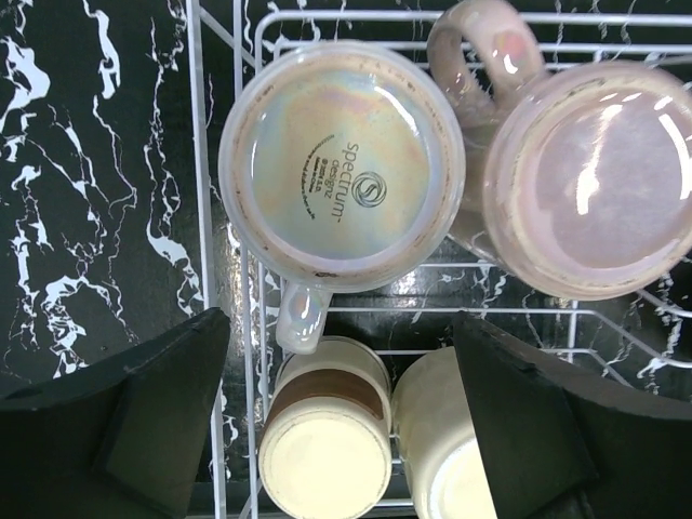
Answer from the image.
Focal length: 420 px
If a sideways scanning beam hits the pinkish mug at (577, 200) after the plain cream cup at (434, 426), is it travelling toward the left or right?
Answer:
right
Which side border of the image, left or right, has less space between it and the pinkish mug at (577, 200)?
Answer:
right
